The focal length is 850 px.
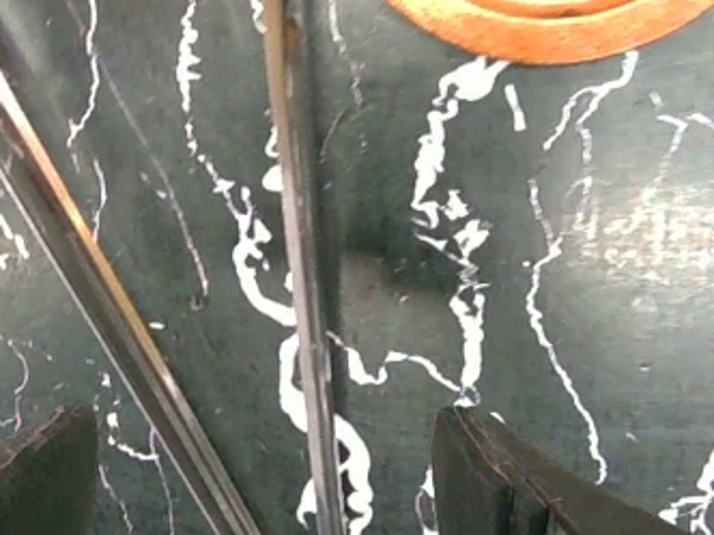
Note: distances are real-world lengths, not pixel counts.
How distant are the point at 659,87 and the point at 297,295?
0.11 metres

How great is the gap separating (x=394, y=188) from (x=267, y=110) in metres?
0.04

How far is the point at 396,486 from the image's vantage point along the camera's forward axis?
249 millimetres

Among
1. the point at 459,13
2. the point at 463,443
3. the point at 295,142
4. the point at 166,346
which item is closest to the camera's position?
the point at 463,443

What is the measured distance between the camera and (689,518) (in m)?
0.24

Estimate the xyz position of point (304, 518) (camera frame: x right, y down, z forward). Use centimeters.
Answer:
(-1.6, 7.8, 25.7)

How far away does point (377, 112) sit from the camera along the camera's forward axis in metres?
0.22

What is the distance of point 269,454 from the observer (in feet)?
0.83

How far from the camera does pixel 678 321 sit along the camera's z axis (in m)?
0.22

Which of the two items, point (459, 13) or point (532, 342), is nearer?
point (459, 13)

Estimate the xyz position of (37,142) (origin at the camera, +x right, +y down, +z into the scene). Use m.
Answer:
(-0.089, -0.035, 0.233)

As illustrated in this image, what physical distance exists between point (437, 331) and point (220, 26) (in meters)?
0.10

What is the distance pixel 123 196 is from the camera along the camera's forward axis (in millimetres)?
234

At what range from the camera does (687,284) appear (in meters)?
0.22

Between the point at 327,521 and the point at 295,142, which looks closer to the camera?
the point at 295,142

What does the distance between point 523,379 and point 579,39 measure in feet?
0.29

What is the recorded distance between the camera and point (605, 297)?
8.85 inches

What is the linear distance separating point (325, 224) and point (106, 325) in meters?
0.07

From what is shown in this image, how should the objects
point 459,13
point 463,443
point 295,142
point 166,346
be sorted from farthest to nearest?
point 166,346
point 295,142
point 459,13
point 463,443

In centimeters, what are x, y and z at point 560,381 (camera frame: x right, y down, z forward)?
(5.5, 3.1, 23.3)

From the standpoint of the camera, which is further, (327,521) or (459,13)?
(327,521)

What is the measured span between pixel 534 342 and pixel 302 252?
0.07 metres

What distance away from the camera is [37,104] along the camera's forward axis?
9.06 inches
